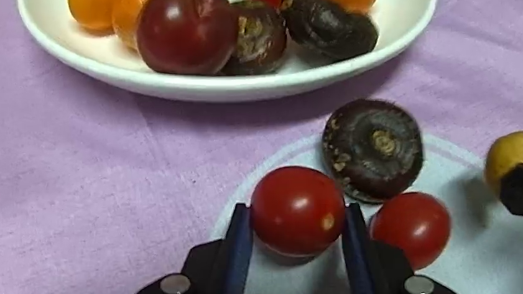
larger camera distance the white plate at [411, 33] or the dark round fruit at [374, 151]: white plate
the red cherry tomato at [297, 211] breadth (millimeters): 29
estimated 3D distance, the red cherry tomato at [297, 211] to the white plate at [411, 33] (millimeters): 103
the red cherry tomato at [297, 211] depth from viewpoint (millimeters): 108
